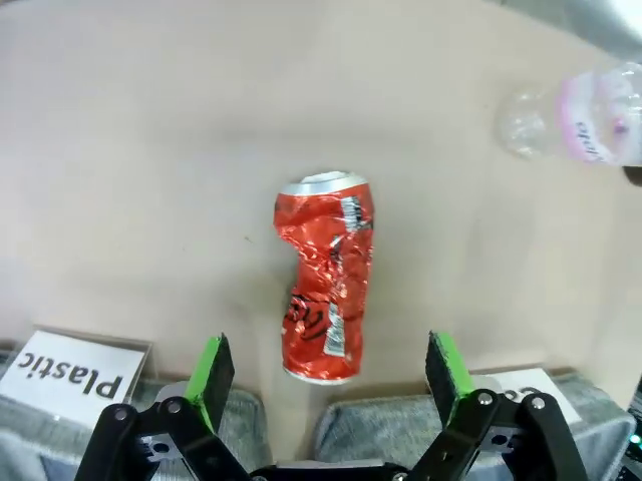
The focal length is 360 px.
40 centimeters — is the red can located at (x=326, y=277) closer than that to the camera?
yes
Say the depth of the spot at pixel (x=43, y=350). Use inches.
9 inches
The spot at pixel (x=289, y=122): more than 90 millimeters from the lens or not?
yes
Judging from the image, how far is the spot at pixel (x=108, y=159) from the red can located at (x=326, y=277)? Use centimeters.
17 centimeters
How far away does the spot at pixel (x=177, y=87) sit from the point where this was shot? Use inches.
9 inches
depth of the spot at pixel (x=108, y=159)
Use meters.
0.22 meters
